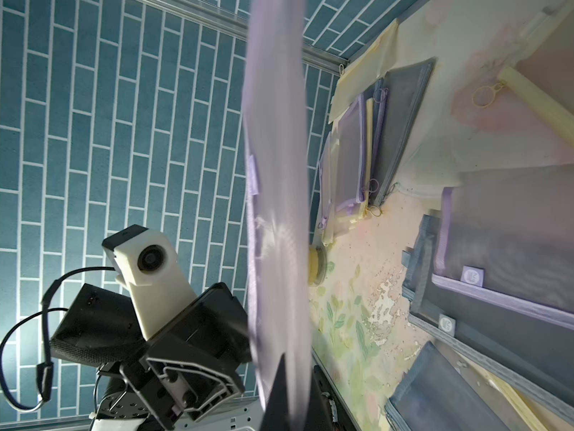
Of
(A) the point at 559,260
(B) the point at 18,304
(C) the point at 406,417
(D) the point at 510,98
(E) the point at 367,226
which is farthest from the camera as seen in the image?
(B) the point at 18,304

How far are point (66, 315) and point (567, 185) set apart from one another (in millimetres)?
454

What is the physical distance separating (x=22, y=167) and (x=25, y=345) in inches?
15.57

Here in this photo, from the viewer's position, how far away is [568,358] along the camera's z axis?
205 millimetres

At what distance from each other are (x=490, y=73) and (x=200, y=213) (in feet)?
2.059

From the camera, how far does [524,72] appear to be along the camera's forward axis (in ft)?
0.879

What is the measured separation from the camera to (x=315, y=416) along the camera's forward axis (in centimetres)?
6.2

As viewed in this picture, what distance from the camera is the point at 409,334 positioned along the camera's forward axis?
0.359 m

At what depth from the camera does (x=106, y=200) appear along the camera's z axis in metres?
0.588

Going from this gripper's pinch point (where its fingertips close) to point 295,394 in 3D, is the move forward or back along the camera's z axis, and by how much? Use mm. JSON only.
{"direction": "back", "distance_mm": 25}

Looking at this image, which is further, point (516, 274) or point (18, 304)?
point (18, 304)

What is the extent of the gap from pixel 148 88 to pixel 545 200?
2.376ft

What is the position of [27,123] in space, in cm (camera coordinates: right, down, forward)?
(-55.3, -18.2, 52.2)

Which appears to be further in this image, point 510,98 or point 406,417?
point 406,417

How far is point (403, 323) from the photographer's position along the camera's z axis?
374 millimetres

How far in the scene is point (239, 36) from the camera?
2.000 ft

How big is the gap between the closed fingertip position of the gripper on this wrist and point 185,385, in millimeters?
116

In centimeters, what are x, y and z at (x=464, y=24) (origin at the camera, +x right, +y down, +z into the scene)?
(24.8, -24.9, 34.4)

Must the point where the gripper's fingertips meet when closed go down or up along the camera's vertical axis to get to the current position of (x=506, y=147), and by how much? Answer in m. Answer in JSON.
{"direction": "up", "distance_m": 0.124}

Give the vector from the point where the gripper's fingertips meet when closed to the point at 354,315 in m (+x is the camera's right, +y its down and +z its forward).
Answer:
(0.137, 0.137, 0.394)

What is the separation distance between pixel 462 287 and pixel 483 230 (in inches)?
2.73

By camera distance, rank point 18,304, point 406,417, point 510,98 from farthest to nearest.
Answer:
point 18,304, point 406,417, point 510,98

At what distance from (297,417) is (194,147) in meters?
0.652

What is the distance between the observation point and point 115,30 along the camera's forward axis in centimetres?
54.3

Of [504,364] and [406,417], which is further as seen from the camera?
[406,417]

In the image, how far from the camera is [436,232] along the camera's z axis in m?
0.342

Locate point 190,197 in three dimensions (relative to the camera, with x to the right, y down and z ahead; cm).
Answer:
(-25.7, -4.4, 64.7)
